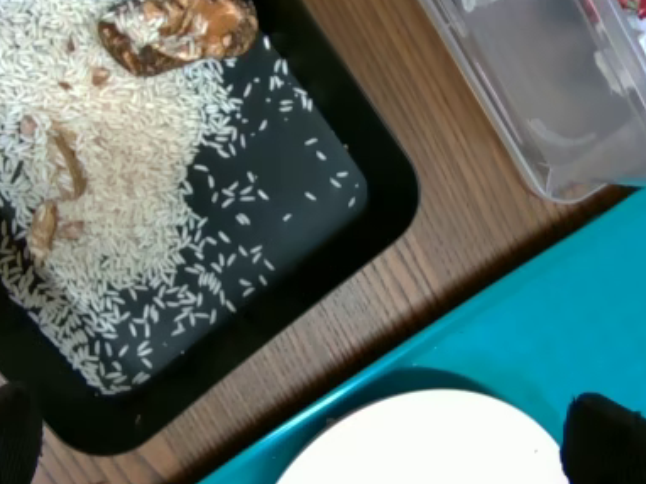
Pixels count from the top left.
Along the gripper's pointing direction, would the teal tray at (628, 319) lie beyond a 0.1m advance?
Yes.
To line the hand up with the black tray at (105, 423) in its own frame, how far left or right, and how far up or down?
Left: 8.8cm, down: 11.5cm.
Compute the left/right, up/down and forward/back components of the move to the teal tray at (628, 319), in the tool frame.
Right: 18.9cm, down: 11.9cm, forward: 19.0cm.
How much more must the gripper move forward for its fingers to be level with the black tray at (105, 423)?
10.6cm.
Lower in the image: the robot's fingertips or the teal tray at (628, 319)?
The robot's fingertips.
